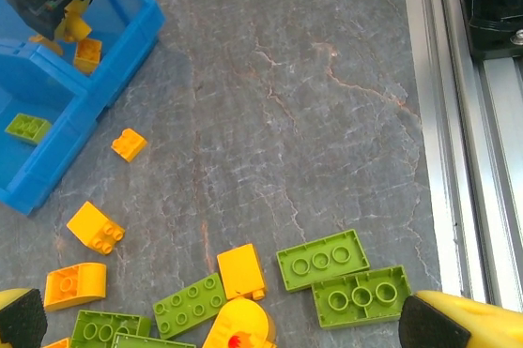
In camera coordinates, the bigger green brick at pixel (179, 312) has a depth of 30 cm.
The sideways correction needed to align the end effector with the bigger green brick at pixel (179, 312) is 3 cm left.
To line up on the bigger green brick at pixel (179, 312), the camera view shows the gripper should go down.
